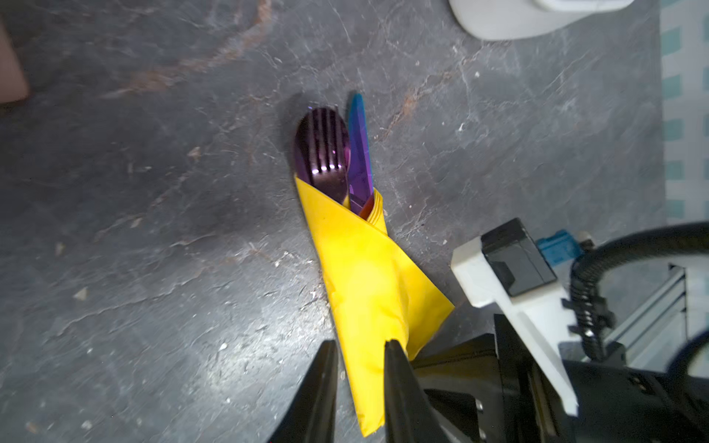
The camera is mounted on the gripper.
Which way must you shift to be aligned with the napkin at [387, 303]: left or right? right
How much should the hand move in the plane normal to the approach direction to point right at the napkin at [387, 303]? The in-plane displacement from the gripper axis to the napkin at [387, 303] amounts to 0.023 meters to the right and 0.047 meters down.
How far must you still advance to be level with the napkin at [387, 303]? About 0.072 meters.
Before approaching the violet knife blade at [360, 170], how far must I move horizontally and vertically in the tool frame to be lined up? It's 0.003 meters to the right and 0.036 meters up in the gripper's frame.
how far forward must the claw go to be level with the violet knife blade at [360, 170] Estimated 0.107 meters.
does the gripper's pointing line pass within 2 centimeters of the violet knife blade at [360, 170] No.
